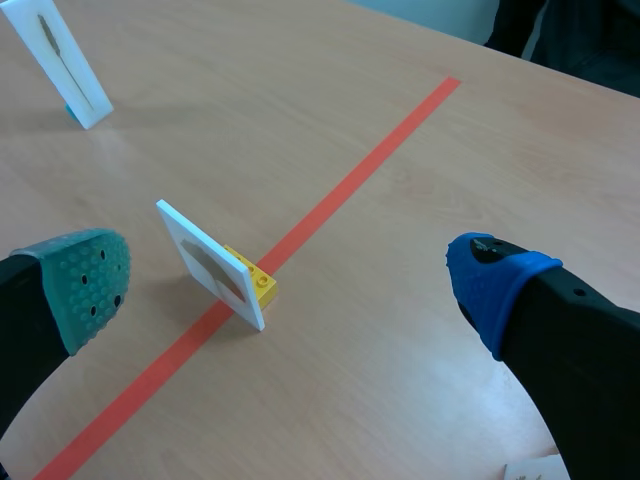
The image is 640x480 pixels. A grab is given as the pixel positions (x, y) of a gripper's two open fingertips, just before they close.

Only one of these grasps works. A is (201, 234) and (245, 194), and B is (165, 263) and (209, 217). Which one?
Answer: B

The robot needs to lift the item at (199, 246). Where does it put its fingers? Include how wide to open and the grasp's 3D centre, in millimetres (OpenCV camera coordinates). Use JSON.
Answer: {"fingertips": [[178, 271], [223, 230]], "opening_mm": 46, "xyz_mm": [-94, 9, 294]}

